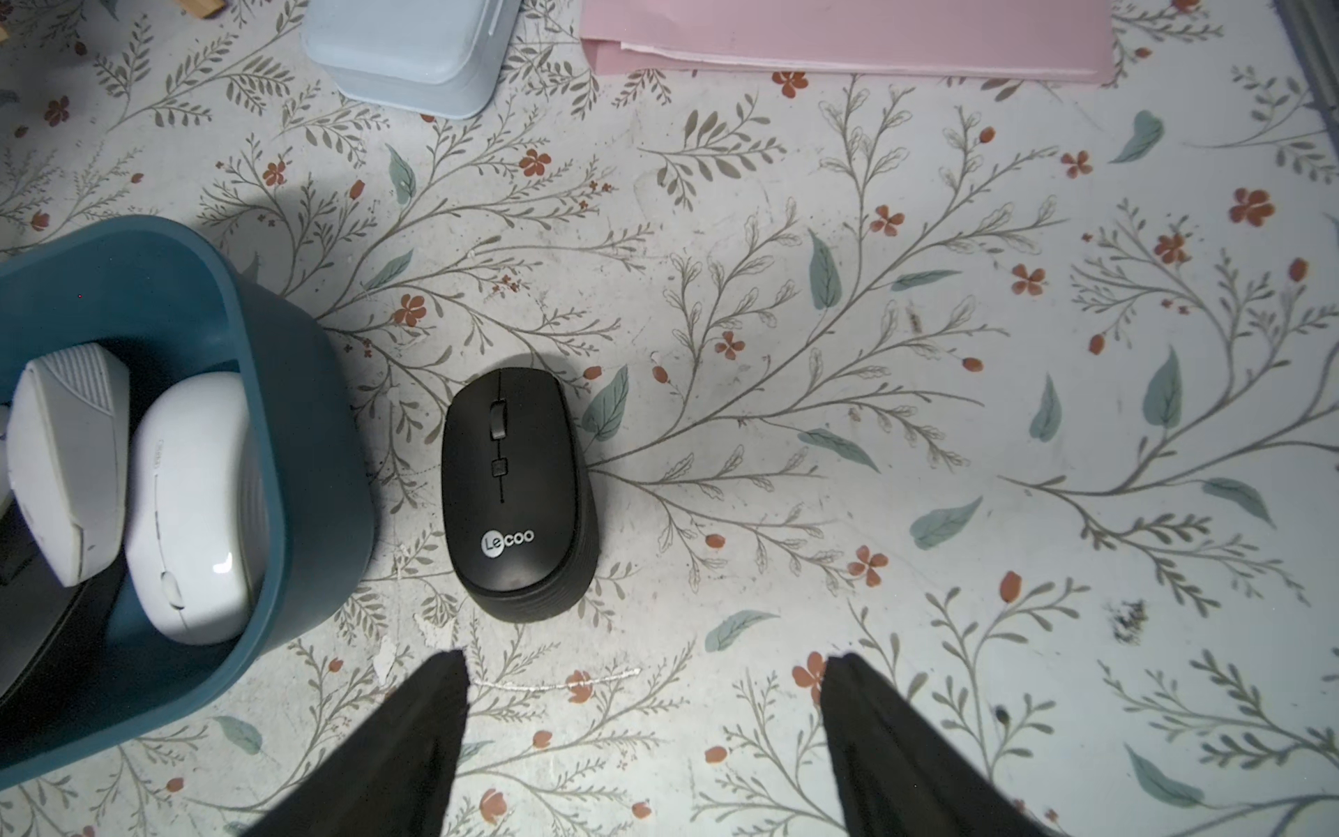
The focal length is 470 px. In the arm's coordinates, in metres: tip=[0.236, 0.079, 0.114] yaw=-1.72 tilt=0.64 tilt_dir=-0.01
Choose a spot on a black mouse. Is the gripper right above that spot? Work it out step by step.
Black mouse: pixel (518, 498)
Where the gripper would land: (676, 582)
Error right in the image ≈ -0.059 m
Error up in the image ≈ 0.033 m
Image right, in the arm's axes = (cos(yaw), sin(yaw)) = (cos(-1.72), sin(-1.72)) = (-0.149, -0.989)
Image up, in the arm's axes = (-sin(yaw), cos(yaw)) = (0.989, -0.149)
Move = error right × image right + error up × image up = -0.059 × (-0.149, -0.989) + 0.033 × (0.989, -0.149) = (0.041, 0.053) m
Goal = tip + move = (0.236, 0.079) + (0.041, 0.053) = (0.277, 0.132) m
Length of the move = √(0.041² + 0.053²) = 0.067 m
Lined up (within 0.02 m)? 0.067 ≥ 0.02, so no
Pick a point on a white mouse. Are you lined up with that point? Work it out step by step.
White mouse: pixel (197, 524)
Where the gripper would land: (676, 582)
Error right in the image ≈ -0.191 m
Error up in the image ≈ 0.021 m
Image right, in the arm's axes = (cos(yaw), sin(yaw)) = (cos(-1.72), sin(-1.72)) = (-0.149, -0.989)
Image up, in the arm's axes = (-sin(yaw), cos(yaw)) = (0.989, -0.149)
Move = error right × image right + error up × image up = -0.191 × (-0.149, -0.989) + 0.021 × (0.989, -0.149) = (0.049, 0.186) m
Goal = tip + move = (0.236, 0.079) + (0.049, 0.186) = (0.285, 0.265) m
Length of the move = √(0.049² + 0.186²) = 0.192 m
Lined up (within 0.02 m)? 0.192 ≥ 0.02, so no
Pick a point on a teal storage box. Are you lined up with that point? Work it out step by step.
Teal storage box: pixel (132, 283)
Where the gripper would land: (676, 582)
Error right in the image ≈ -0.221 m
Error up in the image ≈ 0.111 m
Image right, in the arm's axes = (cos(yaw), sin(yaw)) = (cos(-1.72), sin(-1.72)) = (-0.149, -0.989)
Image up, in the arm's axes = (-sin(yaw), cos(yaw)) = (0.989, -0.149)
Move = error right × image right + error up × image up = -0.221 × (-0.149, -0.989) + 0.111 × (0.989, -0.149) = (0.143, 0.202) m
Goal = tip + move = (0.236, 0.079) + (0.143, 0.202) = (0.379, 0.281) m
Length of the move = √(0.143² + 0.202²) = 0.247 m
Lined up (within 0.02 m)? 0.247 ≥ 0.02, so no
